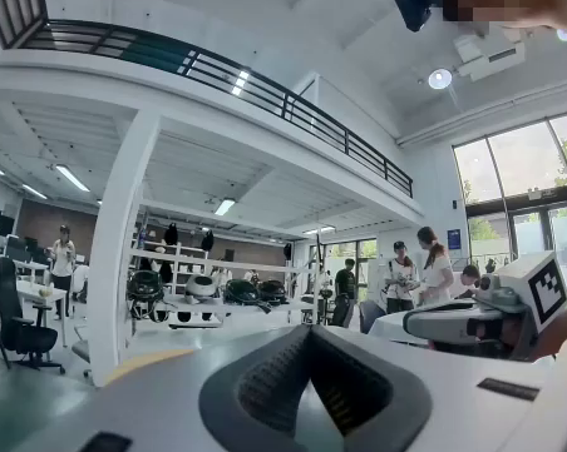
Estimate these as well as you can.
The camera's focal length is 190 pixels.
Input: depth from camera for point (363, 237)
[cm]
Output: Approx. 519.5 cm.
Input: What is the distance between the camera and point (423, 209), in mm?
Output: Approx. 3812 mm.
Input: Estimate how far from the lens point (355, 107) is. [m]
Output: Approx. 3.666 m.
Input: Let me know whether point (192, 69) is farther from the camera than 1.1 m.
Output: Yes.
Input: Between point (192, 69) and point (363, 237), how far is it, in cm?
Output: Approx. 528.7 cm.
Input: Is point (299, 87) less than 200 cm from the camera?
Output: No.
